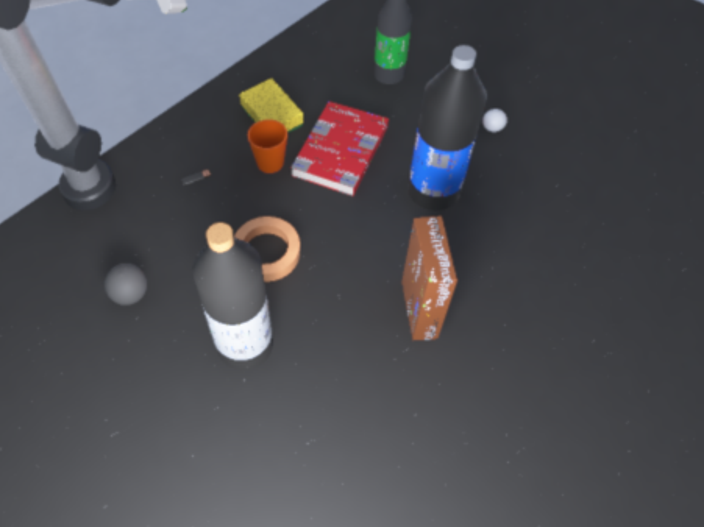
Question: Find the distance between point [462, 153] and point [289, 22]. [cm] Return JSON.
Answer: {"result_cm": 197.4}

Question: Find the distance between point [72, 183] and the bottle @ [447, 133]. [cm] Return JSON.
Answer: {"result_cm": 63.1}

Question: Find the distance between the box @ [428, 278] and the cup @ [269, 139]. [cm] Return JSON.
Answer: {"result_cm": 45.7}

Question: Find the distance between point [128, 203] and point [579, 50]. [cm] Return JSON.
Answer: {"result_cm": 91.8}

